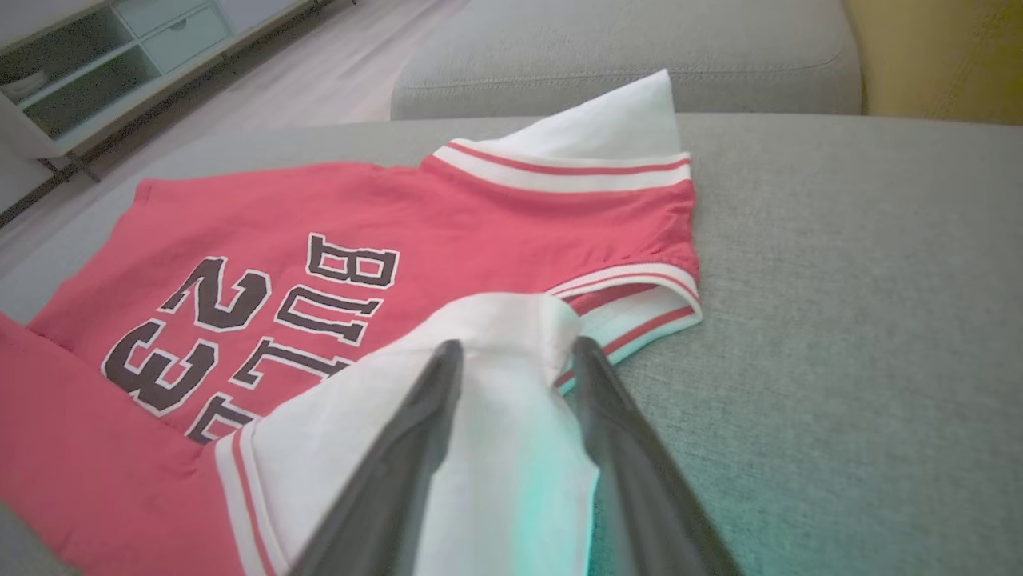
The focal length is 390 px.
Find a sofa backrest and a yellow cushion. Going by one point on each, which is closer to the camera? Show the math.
Sofa backrest: at (624, 49), depth ≈ 40.9 cm
Yellow cushion: at (935, 56), depth ≈ 29.2 cm
Depths: 29.2 < 40.9
Closer to the camera: yellow cushion
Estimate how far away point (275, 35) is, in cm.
235.0
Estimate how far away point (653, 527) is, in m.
0.06
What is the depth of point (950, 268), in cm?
14.4
